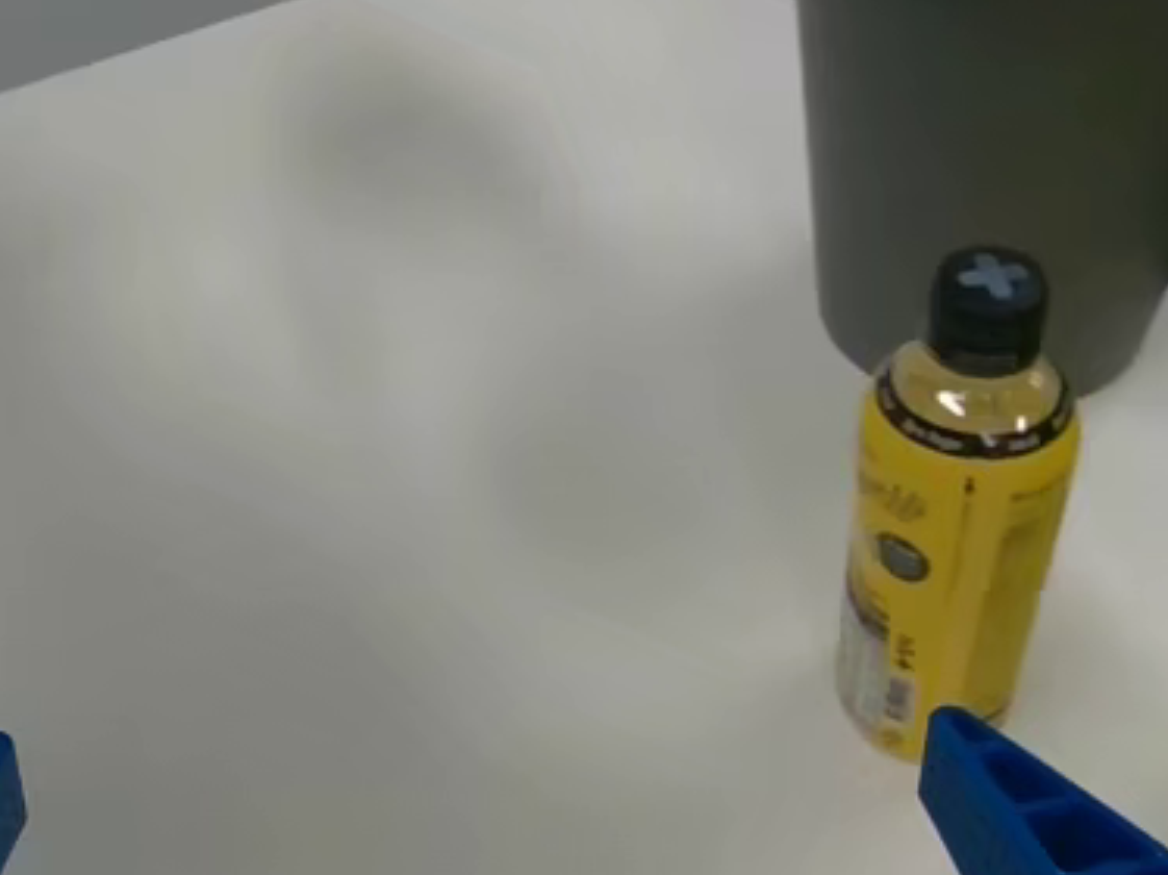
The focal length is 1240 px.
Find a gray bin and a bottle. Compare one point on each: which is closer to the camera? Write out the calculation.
Gray bin: at (1050, 4), depth ~ 40.6 cm
Bottle: at (966, 464), depth ~ 34.4 cm
Compare the depths: 34.4 < 40.6
Answer: bottle
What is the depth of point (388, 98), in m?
0.86
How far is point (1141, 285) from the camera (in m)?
0.52
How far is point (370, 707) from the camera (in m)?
0.50
